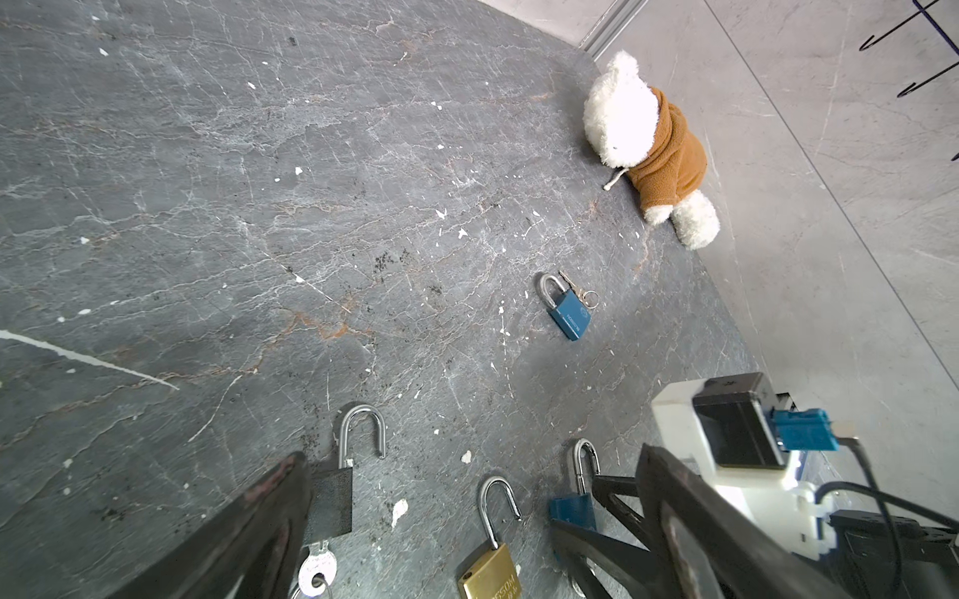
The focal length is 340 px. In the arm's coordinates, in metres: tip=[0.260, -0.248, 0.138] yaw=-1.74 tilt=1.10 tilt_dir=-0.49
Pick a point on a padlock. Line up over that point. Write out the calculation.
Padlock: pixel (491, 581)
Going straight down, the gripper lands at: (357, 491)
Error right in the picture ≈ 0.083 m
Error up in the picture ≈ -0.042 m
Picture right, in the arm's axes = (cos(yaw), sin(yaw)) = (cos(-1.74), sin(-1.74)) = (-0.168, -0.986)
Picture up, in the arm's axes = (-sin(yaw), cos(yaw)) = (0.986, -0.168)
Move = error right * picture right + error up * picture up = 0.083 * (-0.168, -0.986) + (-0.042) * (0.986, -0.168) = (-0.055, -0.075) m
New position = tip + move = (0.260, -0.248) + (-0.055, -0.075) = (0.205, -0.323) m
Length of the move = sqrt((-0.055)^2 + (-0.075)^2) = 0.093 m
Lined up to begin with (within 0.02 m)? 0.093 >= 0.02, so no
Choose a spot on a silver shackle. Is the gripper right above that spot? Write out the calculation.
Silver shackle: pixel (491, 481)
Going straight down, the gripper lands at: (357, 491)
Error right in the picture ≈ 0.086 m
Error up in the picture ≈ 0.006 m
Picture right, in the arm's axes = (cos(yaw), sin(yaw)) = (cos(-1.74), sin(-1.74)) = (-0.168, -0.986)
Picture up, in the arm's axes = (-sin(yaw), cos(yaw)) = (0.986, -0.168)
Move = error right * picture right + error up * picture up = 0.086 * (-0.168, -0.986) + 0.006 * (0.986, -0.168) = (-0.009, -0.086) m
New position = tip + move = (0.260, -0.248) + (-0.009, -0.086) = (0.251, -0.334) m
Length of the move = sqrt((-0.009)^2 + (-0.086)^2) = 0.086 m
Lined up (within 0.02 m)? 0.086 >= 0.02, so no
